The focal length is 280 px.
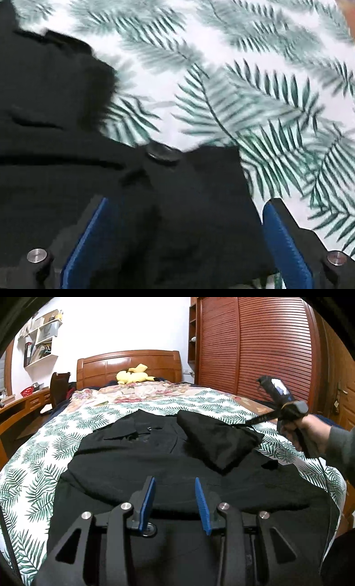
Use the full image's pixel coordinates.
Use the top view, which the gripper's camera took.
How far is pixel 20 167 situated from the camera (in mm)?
182

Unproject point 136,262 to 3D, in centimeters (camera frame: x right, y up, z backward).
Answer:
(-2.5, -7.2, -15.9)

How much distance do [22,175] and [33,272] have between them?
13.2cm

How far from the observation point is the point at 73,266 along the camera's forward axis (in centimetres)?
7.4

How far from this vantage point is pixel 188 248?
0.17 metres

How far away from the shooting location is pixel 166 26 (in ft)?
1.17

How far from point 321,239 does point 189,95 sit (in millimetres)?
180

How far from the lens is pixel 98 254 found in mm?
95

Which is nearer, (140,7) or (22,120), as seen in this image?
(22,120)

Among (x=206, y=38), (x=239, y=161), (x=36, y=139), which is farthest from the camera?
(x=206, y=38)

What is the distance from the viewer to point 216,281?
6.32 inches

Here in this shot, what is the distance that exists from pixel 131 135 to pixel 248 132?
10.4 centimetres

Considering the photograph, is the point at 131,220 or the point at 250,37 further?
the point at 250,37

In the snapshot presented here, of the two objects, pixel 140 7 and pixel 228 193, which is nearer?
pixel 228 193

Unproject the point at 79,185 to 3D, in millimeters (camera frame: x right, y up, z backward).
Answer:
(-67, -28, -182)

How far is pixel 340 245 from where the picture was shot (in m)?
0.19

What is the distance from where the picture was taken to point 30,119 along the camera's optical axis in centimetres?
20.7

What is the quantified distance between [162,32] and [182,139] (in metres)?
0.18

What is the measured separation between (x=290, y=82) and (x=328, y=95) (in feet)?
0.15

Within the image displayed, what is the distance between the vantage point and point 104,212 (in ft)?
0.34

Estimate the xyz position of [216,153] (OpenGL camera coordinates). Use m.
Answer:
(0.031, -0.008, -0.221)

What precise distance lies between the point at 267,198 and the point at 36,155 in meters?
0.18

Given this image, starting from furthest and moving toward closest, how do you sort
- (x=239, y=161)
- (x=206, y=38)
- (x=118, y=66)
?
(x=206, y=38), (x=118, y=66), (x=239, y=161)
